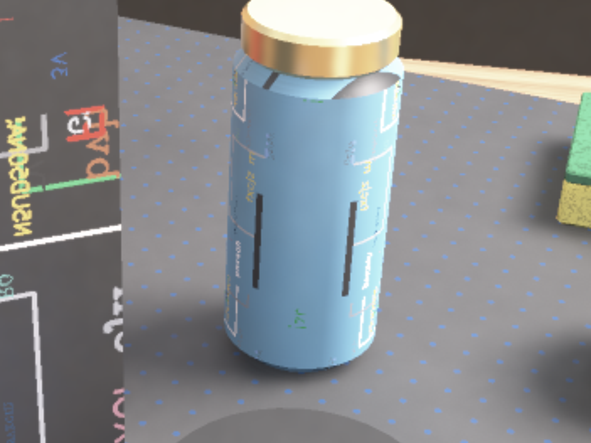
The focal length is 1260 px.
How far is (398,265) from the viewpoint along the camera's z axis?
0.57 m

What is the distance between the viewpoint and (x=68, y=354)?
1.260 feet

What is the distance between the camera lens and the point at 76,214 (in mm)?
362

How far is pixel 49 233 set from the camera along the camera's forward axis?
0.36m

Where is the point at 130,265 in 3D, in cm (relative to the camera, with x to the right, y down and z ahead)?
(-7.3, 1.9, 55.4)

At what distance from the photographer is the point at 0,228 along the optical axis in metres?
0.35

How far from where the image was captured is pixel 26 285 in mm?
366

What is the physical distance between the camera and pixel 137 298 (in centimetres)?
53.1

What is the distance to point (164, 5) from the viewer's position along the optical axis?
39.74 inches

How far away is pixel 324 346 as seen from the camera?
0.48 metres
